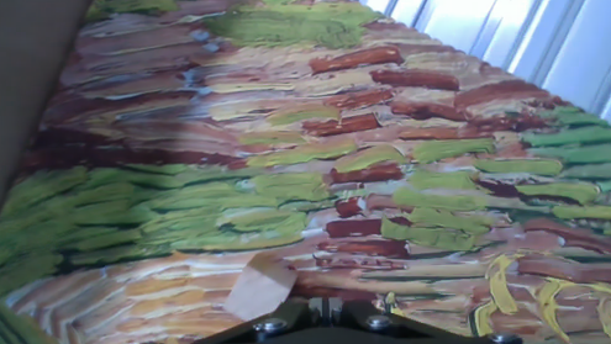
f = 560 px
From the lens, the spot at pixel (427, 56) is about 0.339 m away.
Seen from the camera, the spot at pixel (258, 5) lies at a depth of 0.349 m.
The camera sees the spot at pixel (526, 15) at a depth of 0.332 m.
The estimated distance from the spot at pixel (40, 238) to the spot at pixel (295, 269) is 0.167 m.
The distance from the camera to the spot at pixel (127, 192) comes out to 0.369 m.
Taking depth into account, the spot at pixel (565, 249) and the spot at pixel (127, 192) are 0.279 m apart.
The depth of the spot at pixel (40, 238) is 0.375 m.
